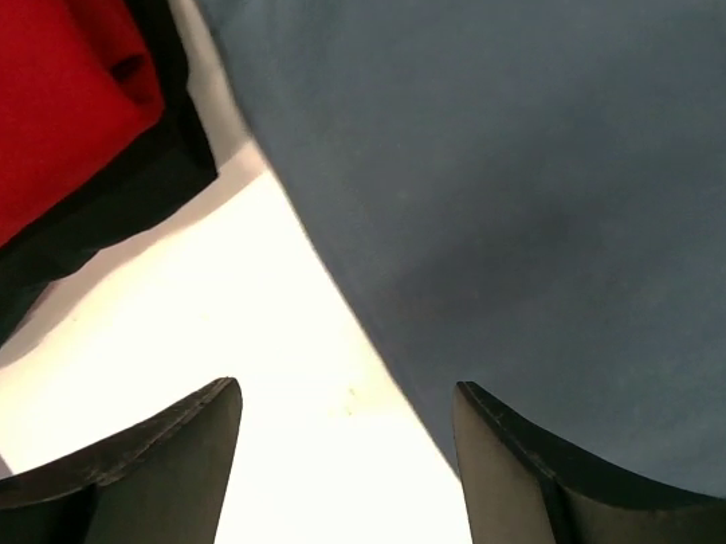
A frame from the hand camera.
distance, fingertips to the cloth at [545, 192] (cm): 10.8
